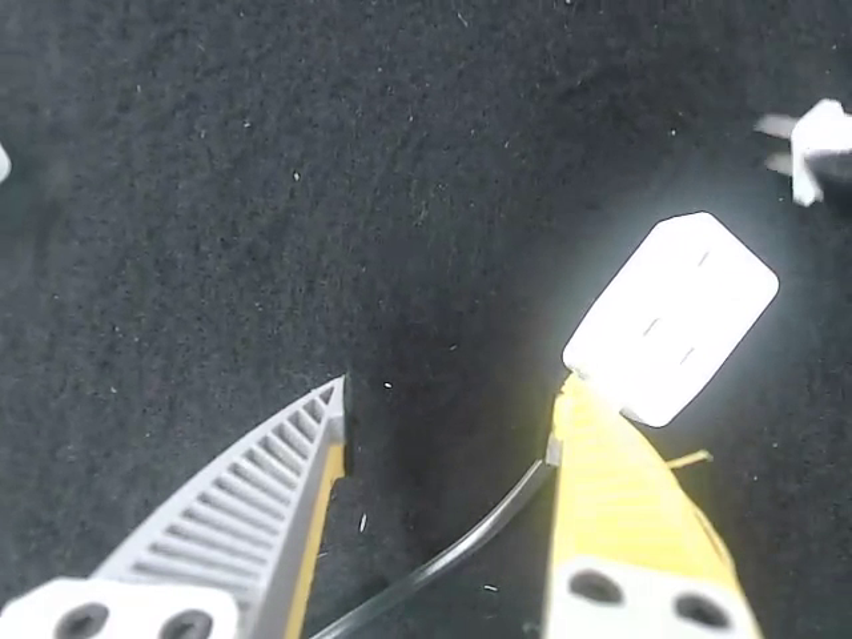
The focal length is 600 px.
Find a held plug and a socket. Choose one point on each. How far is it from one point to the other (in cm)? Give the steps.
Held plug: at (819, 149), depth ≈ 15.5 cm
Socket: at (672, 321), depth ≈ 14.8 cm
Offset across the image ≈ 6.0 cm
Depth offset = 15.5 - 14.8 = 0.7 cm
Distance = √(offset across the image² + depth offset²) = √(6.0² + 0.7²) = 6.0 cm
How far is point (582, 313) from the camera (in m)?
0.165
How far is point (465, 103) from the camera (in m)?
0.164
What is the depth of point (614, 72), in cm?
17.1
